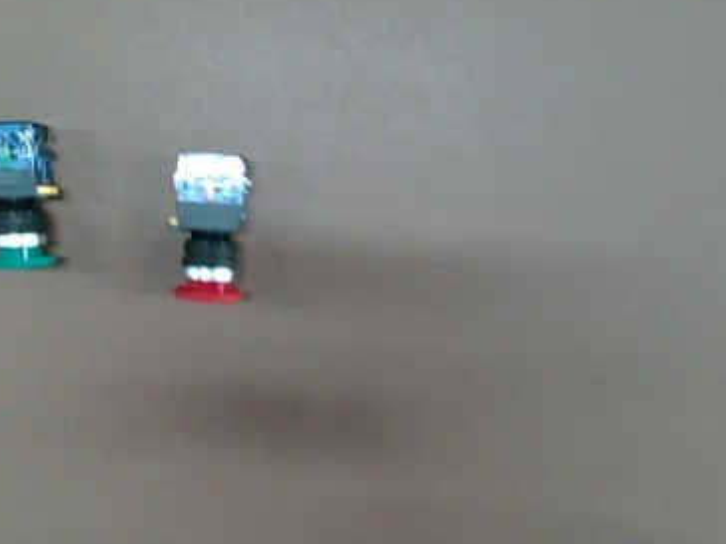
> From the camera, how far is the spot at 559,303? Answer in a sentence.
The spot at 559,303 is at a depth of 441 mm.
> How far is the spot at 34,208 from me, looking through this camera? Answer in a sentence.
The z-distance from the camera to the spot at 34,208 is 402 mm.
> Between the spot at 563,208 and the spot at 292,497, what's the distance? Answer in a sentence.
A straight line from the spot at 563,208 to the spot at 292,497 would be 224 mm long.
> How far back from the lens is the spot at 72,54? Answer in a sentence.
From the viewpoint of this photo, the spot at 72,54 is 407 mm away.
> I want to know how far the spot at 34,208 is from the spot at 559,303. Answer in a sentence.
The vector from the spot at 34,208 to the spot at 559,303 has a length of 292 mm.
